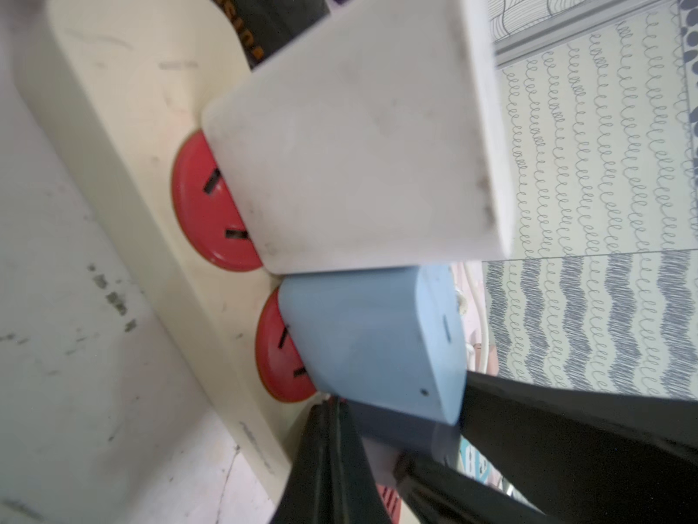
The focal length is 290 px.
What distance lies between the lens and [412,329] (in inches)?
2.53

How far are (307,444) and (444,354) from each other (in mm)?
41

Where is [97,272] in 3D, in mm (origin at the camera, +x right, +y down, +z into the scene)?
(-65, 3, 71)

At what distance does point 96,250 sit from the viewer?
71 mm

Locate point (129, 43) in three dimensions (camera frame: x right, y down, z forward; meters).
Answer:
(-0.046, -0.043, 0.057)

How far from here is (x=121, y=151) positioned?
0.056m

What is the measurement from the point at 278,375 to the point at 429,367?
4.1cm

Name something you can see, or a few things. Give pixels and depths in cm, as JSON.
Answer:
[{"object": "blue plug", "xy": [369, 336], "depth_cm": 7.1}, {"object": "grey plug", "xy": [397, 427], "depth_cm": 9.2}, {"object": "cream power strip", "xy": [133, 114], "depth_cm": 5.8}]

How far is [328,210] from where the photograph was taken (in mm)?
62

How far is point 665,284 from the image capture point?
1.519ft

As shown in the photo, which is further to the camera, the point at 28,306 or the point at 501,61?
the point at 501,61

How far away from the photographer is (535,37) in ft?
1.626

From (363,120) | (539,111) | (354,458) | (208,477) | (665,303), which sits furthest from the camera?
(539,111)

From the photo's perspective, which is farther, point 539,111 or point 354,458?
point 539,111

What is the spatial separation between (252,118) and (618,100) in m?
0.626

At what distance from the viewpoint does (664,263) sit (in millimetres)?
461

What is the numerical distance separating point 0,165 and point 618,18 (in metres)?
0.699

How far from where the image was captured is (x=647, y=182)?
0.463 m
